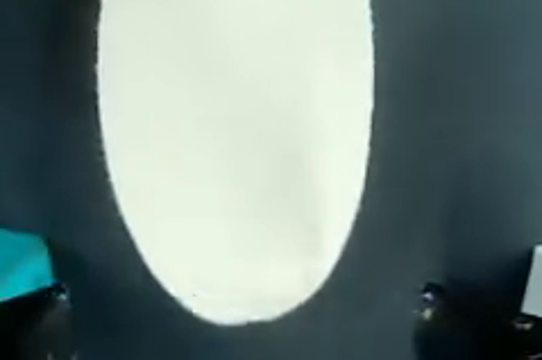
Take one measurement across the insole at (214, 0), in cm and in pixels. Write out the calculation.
Real span ~ 8.1 cm
Edges: (100, 0), (368, 0)
Apparent span = 368 - 100 = 268 px
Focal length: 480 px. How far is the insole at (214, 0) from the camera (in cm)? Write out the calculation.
Distance from the camera = focal length * real span / apparent span = 480 * 8.1 / 268 = 14.5 cm
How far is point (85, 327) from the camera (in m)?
0.358
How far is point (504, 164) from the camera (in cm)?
30.7
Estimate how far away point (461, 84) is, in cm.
30.3
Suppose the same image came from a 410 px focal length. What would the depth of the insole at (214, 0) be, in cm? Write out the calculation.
Distance from the camera = focal length * real span / apparent span = 410 * 8.1 / 268 = 12.4 cm
